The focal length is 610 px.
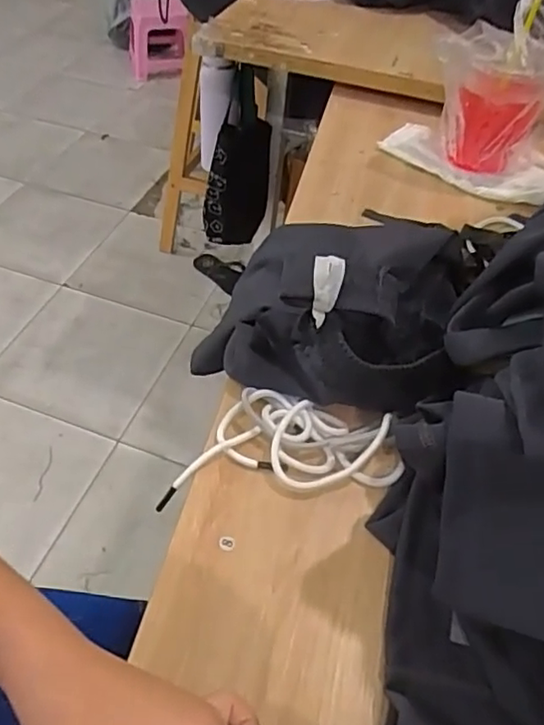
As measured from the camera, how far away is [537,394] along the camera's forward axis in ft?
1.119

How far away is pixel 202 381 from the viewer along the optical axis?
4.697ft

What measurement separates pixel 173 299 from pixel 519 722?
1.448 meters

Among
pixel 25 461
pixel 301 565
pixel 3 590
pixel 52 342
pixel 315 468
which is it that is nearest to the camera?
pixel 3 590

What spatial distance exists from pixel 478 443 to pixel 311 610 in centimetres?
16.3

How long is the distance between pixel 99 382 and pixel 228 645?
3.844 ft

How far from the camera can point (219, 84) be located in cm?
127.0

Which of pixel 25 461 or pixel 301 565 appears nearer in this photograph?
pixel 301 565

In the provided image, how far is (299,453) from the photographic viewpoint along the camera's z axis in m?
0.493

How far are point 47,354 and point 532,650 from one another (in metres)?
1.377

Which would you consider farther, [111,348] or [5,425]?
[111,348]

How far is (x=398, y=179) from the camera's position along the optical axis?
78.5 centimetres

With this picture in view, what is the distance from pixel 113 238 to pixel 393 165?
1308mm

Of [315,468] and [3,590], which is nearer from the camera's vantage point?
[3,590]

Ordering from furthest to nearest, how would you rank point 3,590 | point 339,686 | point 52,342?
point 52,342
point 339,686
point 3,590

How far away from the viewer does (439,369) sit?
0.487 metres

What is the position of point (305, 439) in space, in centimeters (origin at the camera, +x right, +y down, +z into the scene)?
(2.6, 6.2, 49.8)

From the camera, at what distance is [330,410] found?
1.697 ft

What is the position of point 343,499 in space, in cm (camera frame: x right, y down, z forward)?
(5.4, 10.4, 47.5)

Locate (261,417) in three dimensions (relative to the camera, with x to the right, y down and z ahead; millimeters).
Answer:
(-10, 45, 506)

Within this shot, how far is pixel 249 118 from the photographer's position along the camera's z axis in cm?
131.4

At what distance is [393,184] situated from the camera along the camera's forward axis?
781 mm

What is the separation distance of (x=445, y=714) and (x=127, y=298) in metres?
1.466
